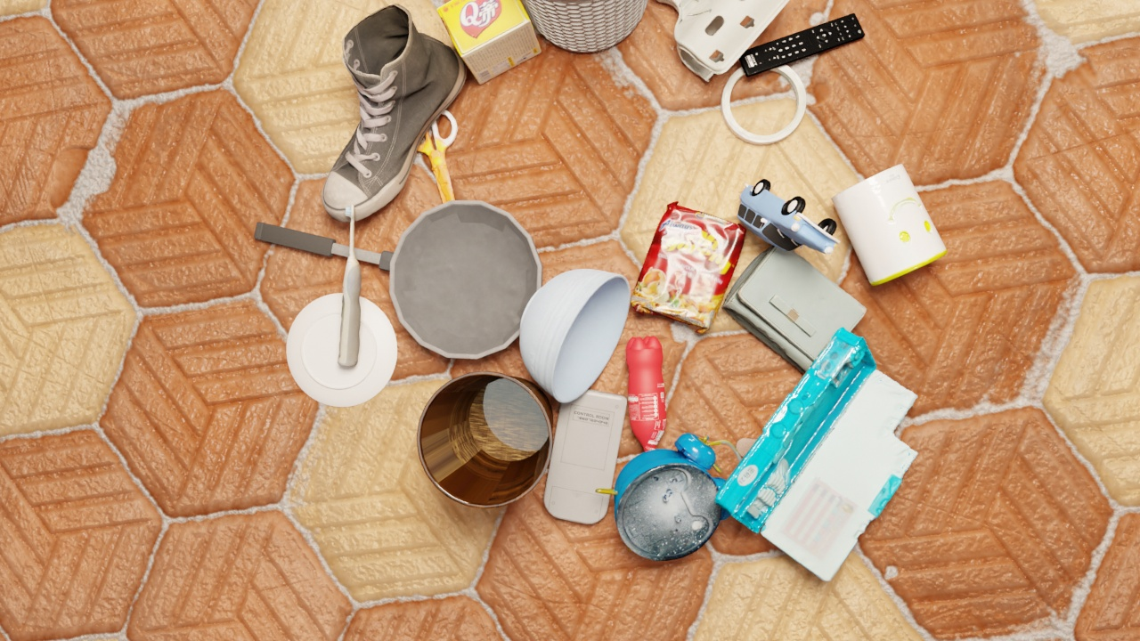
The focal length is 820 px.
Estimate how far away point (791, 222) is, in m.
0.821
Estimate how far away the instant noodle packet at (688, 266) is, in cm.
91.3
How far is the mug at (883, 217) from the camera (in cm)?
87.2
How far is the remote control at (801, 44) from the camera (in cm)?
90.5
